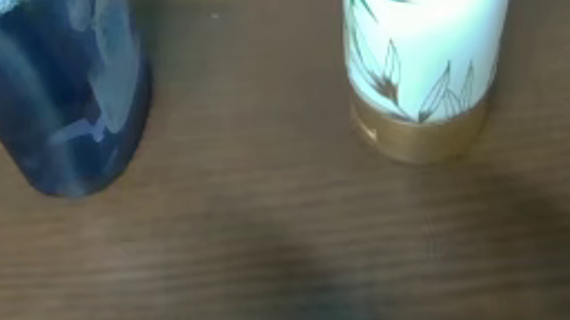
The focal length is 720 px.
How far away does the spot at [426, 152] sit from the point where this was shot? Roughly is fine.
Answer:
About 25 cm from the camera.
Next, the distance between the spot at [165, 107] and the spot at [154, 174]. Roughly is fine.
Answer:
Close to 3 cm.
Estimate how far from the lens the spot at [319, 301] is. Roughly is fine.
Answer:
It's roughly 23 cm from the lens.
How far off is the spot at [165, 107] from whoever took this picture? Roughly is fine.
Answer:
28 cm from the camera.
Which is the more distant of the spot at [154, 174] and the spot at [386, 41]?
Answer:
The spot at [154, 174], it's more distant.
